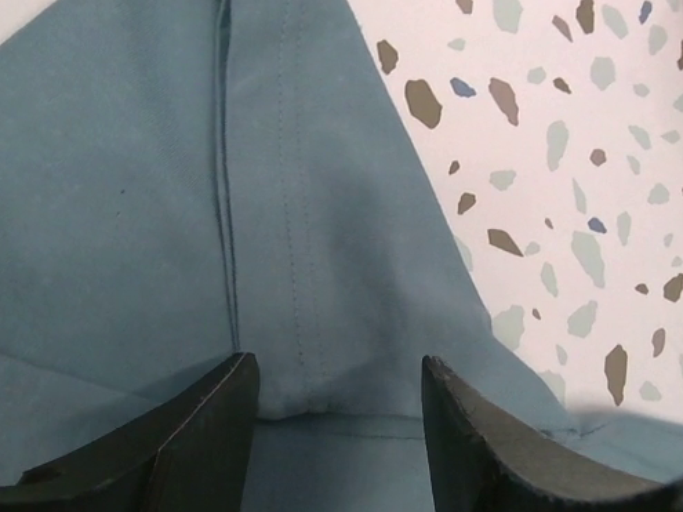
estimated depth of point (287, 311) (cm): 16
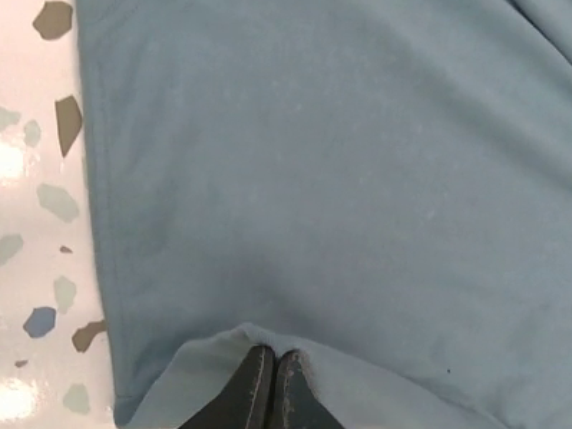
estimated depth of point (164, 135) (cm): 27
